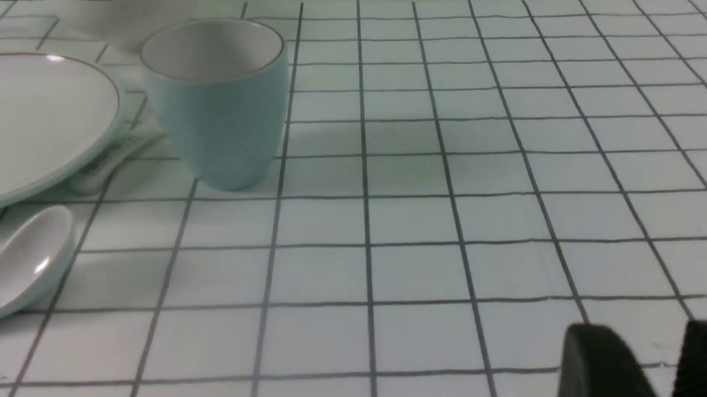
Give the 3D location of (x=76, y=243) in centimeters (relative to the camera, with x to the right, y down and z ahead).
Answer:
(-13.7, 2.3, 35.3)

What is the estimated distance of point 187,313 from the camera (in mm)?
313

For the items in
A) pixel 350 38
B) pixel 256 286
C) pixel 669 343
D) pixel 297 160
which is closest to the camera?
pixel 669 343

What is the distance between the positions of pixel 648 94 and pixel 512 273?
0.204 m

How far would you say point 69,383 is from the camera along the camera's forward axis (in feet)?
0.940

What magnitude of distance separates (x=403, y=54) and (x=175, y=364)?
11.71 inches

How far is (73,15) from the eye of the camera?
48.0 centimetres

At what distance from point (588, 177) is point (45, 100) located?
33.9cm

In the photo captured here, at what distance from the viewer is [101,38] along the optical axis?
49.7cm

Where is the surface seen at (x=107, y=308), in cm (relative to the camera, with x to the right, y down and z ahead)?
(-11.0, 5.0, 31.8)

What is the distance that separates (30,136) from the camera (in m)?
0.423

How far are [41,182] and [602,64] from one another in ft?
1.213

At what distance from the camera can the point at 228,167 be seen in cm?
36.9

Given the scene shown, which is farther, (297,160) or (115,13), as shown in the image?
(115,13)

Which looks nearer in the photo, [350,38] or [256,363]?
[256,363]

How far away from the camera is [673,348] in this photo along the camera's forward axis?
0.285m

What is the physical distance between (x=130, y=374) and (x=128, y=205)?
4.52 inches

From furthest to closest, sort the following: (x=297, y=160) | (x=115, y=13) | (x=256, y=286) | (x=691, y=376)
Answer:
(x=115, y=13), (x=297, y=160), (x=256, y=286), (x=691, y=376)

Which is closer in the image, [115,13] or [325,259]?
[325,259]

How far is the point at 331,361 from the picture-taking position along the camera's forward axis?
28.9cm

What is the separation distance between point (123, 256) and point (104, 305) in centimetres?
3.2

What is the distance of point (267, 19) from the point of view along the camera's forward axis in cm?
55.9

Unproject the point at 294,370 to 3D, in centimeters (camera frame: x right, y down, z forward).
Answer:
(-2.4, 7.1, 28.6)
